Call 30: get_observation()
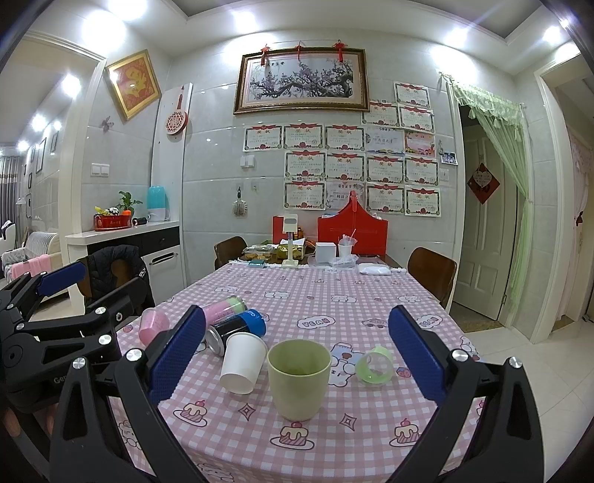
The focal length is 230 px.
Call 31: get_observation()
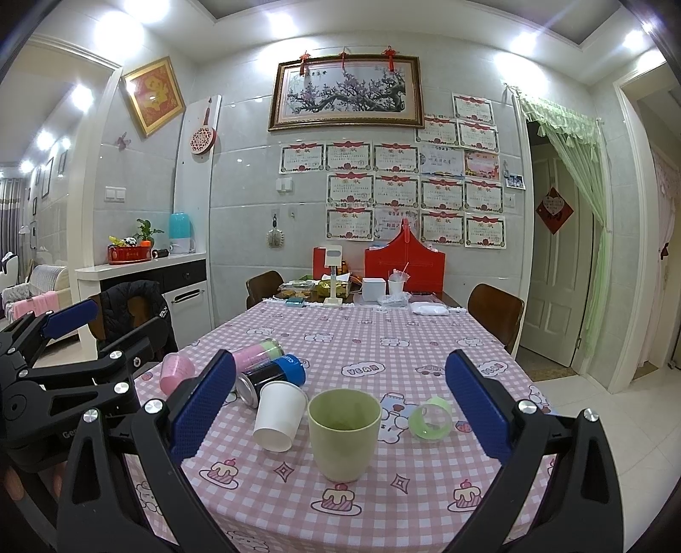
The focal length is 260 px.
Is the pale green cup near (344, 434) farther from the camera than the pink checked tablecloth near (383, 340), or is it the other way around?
the pink checked tablecloth
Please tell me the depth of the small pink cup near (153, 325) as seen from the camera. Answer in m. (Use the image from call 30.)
0.38 m
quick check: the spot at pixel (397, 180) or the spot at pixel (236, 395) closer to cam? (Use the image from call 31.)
the spot at pixel (236, 395)
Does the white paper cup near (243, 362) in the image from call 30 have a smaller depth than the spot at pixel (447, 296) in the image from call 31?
yep
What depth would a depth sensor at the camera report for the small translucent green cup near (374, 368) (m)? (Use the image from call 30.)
0.34 m
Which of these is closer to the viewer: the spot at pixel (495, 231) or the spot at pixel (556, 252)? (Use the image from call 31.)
the spot at pixel (495, 231)
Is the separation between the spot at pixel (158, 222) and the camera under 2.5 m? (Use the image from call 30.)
yep
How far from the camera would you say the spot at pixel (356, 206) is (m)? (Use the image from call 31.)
1.50 m
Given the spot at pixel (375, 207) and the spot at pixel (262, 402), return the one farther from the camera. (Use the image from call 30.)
the spot at pixel (375, 207)
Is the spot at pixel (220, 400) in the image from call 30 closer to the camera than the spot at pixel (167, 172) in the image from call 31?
yep
